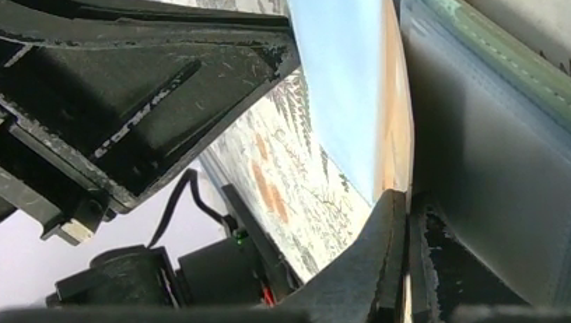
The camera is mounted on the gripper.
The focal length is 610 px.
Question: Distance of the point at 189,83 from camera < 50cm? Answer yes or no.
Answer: yes

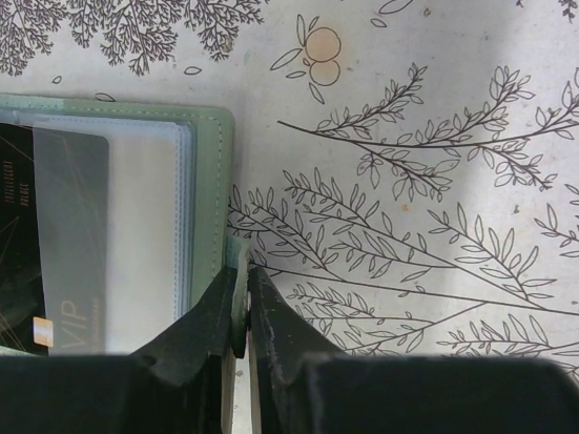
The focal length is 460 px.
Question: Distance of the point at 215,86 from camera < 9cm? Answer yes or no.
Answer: no

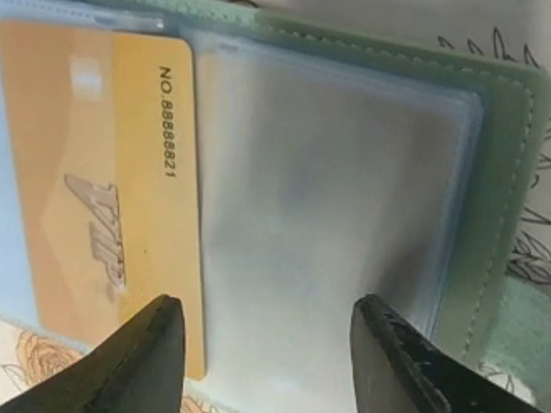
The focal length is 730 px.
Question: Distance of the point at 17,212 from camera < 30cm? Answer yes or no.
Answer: yes

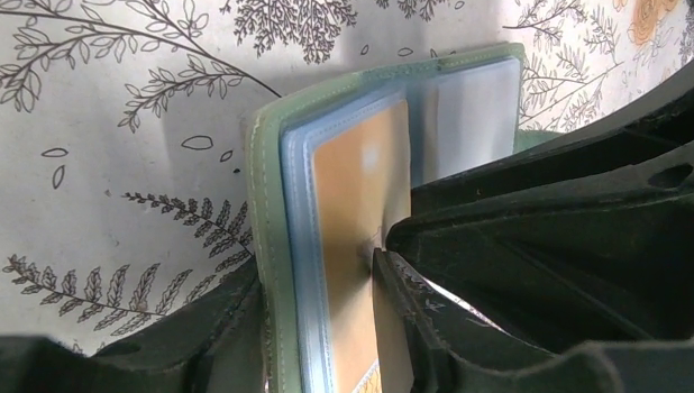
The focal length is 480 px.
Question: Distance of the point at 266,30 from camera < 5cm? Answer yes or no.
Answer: no

